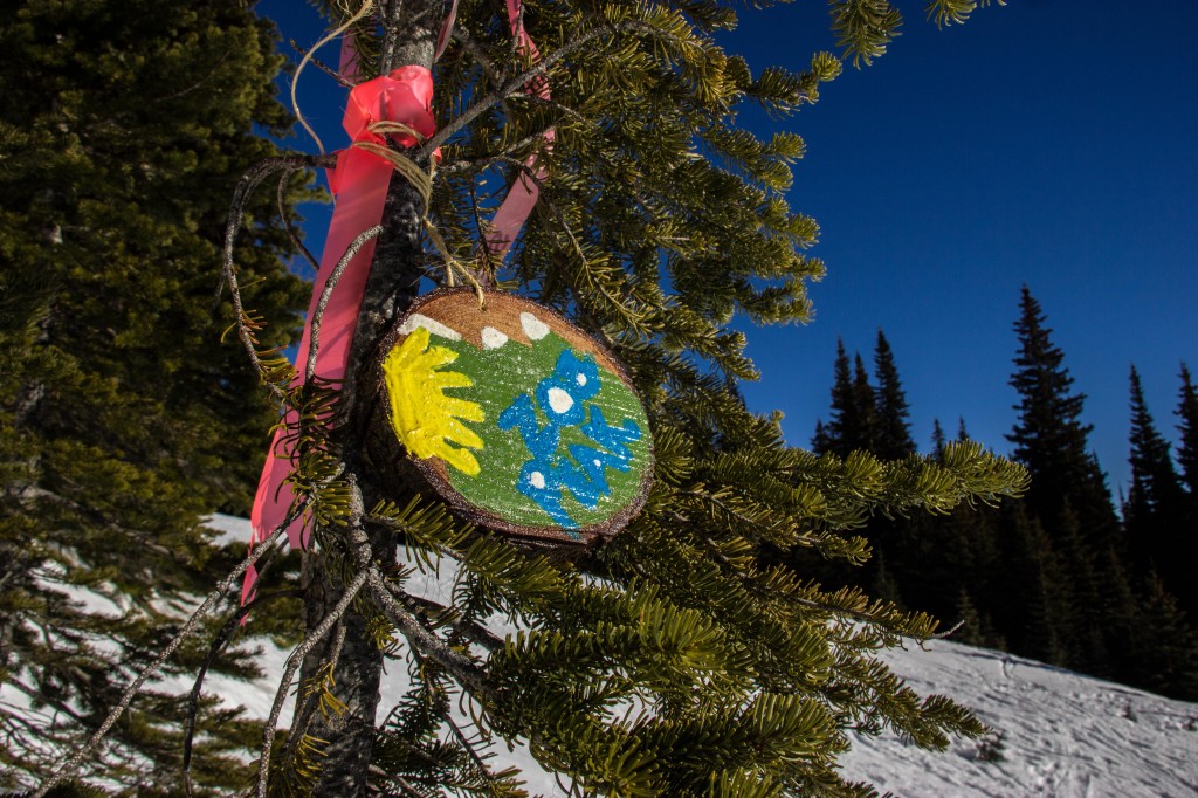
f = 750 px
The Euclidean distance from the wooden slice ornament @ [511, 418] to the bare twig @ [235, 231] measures 12.6 centimeters.
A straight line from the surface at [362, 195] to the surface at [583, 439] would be 15.0 centimeters long.
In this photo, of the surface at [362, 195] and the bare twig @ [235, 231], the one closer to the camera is the bare twig @ [235, 231].
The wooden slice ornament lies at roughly 26.4 centimeters from the camera.
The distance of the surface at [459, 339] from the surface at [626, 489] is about 8.1 centimeters.
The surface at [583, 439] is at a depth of 27.3 centimeters.
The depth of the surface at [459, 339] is 27.2 centimeters.
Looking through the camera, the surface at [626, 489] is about 27.1 centimeters away.
